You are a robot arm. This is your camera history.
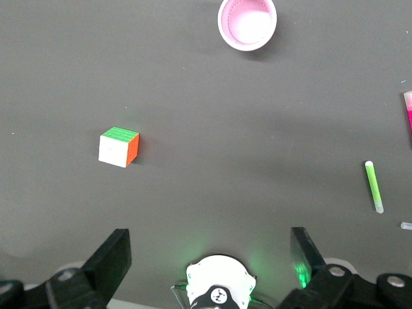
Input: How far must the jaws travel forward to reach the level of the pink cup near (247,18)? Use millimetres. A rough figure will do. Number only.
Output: 356
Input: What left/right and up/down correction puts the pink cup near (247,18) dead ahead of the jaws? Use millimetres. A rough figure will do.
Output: 44 to the right; 256 up
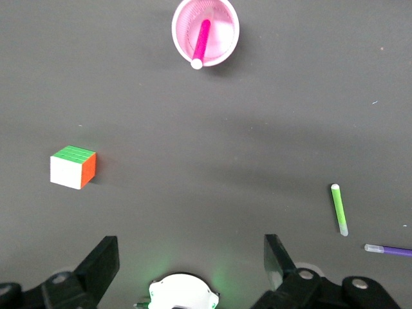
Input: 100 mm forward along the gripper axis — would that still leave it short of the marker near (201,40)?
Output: Yes.
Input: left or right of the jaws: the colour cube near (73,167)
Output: left
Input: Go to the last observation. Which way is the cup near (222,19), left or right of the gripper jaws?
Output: right
